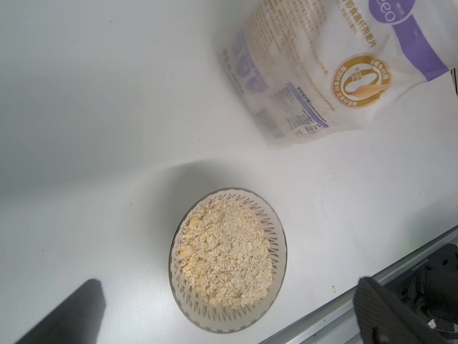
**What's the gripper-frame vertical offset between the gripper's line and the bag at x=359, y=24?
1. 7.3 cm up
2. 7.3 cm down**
1

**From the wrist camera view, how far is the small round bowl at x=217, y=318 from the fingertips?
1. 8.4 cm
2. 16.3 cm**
2

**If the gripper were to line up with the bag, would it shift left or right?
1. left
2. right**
2

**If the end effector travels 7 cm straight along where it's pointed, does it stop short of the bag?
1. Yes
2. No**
1

